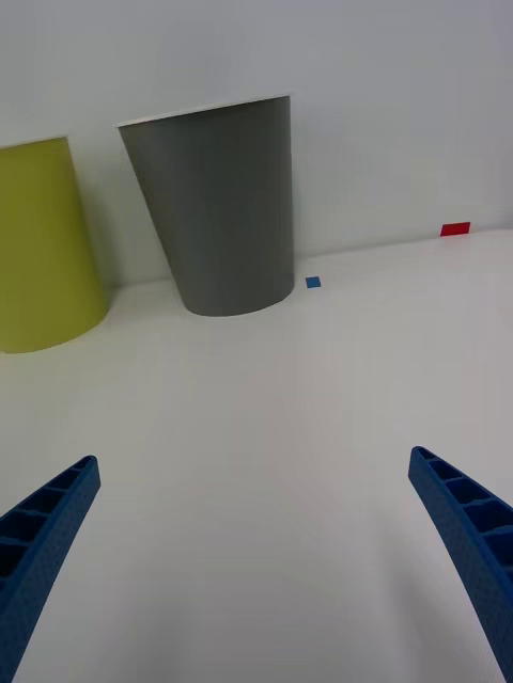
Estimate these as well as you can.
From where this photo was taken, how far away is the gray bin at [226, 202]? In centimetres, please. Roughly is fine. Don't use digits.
forty-five centimetres

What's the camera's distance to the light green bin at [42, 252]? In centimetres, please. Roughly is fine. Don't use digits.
forty-eight centimetres

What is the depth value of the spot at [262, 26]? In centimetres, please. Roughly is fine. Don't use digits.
fifty-one centimetres

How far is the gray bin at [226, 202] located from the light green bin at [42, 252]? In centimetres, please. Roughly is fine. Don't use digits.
twenty-two centimetres

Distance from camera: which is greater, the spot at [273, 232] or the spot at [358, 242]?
the spot at [358, 242]

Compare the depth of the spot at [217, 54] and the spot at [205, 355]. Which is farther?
the spot at [217, 54]

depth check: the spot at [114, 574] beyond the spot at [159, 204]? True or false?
false

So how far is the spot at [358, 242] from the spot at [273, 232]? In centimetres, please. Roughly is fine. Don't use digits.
twenty-three centimetres

